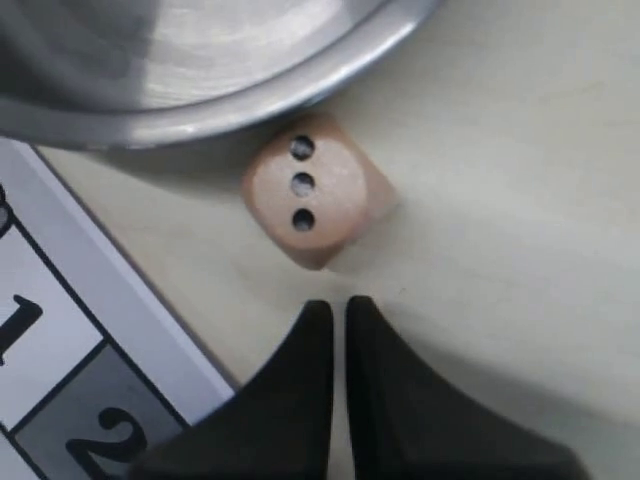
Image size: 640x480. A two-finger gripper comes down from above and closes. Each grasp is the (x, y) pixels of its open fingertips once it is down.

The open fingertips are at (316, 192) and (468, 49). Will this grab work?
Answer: No

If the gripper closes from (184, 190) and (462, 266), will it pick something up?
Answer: Yes

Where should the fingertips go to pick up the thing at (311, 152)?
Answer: [[250, 261], [395, 126]]

